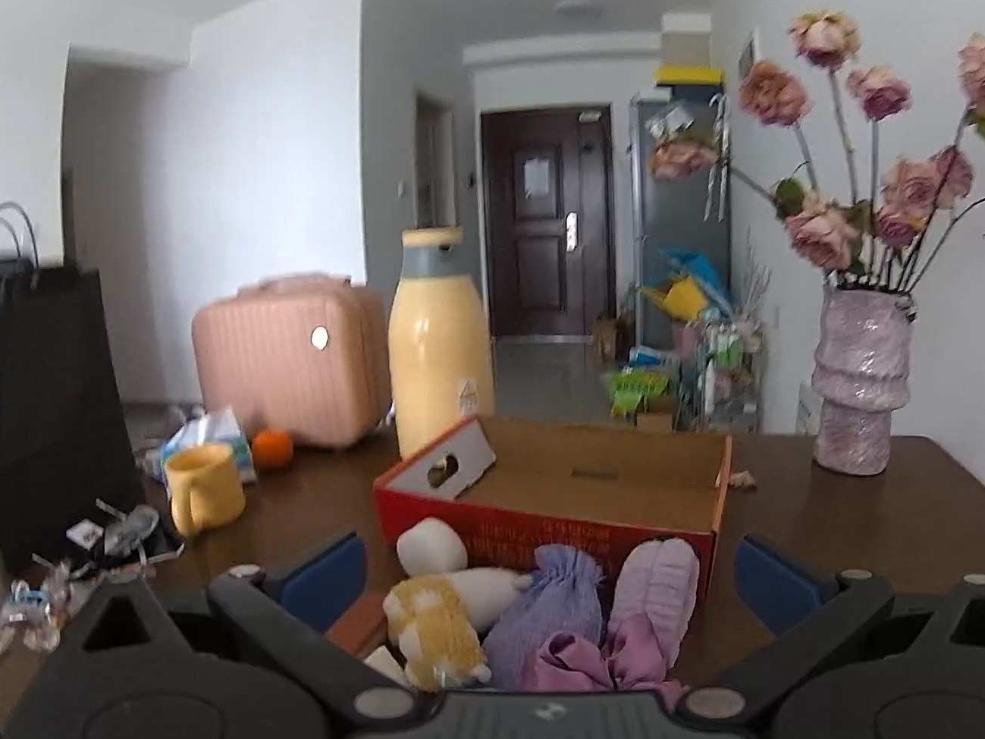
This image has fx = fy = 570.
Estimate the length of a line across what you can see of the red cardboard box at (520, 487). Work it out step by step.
Actual span ≈ 35.5 cm
Edges: (392, 468), (721, 519)
Span in the image = √((721 − 392)² + (519 − 468)²) = 333 px
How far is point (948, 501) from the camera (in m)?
0.573
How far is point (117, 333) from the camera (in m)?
3.319
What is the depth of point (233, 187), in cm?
285.2
